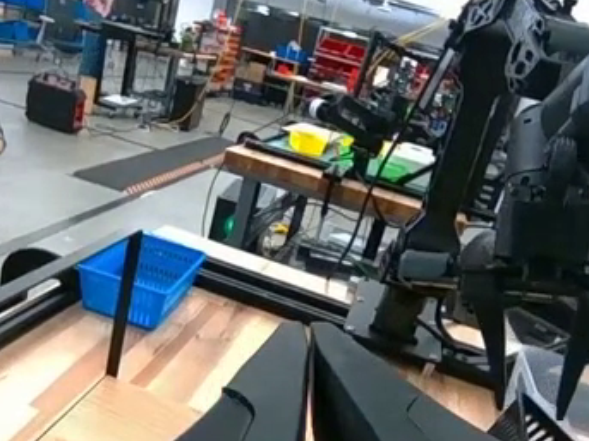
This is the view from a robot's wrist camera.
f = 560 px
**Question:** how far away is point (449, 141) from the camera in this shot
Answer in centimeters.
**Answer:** about 66.1 centimeters

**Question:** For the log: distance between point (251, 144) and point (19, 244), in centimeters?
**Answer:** about 142.4 centimeters

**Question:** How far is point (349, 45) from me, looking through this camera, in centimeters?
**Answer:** about 469.6 centimeters

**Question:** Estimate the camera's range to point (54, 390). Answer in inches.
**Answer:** about 18.8 inches

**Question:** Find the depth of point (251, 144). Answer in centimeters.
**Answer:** about 185.6 centimeters

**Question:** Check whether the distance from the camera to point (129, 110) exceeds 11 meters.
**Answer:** no

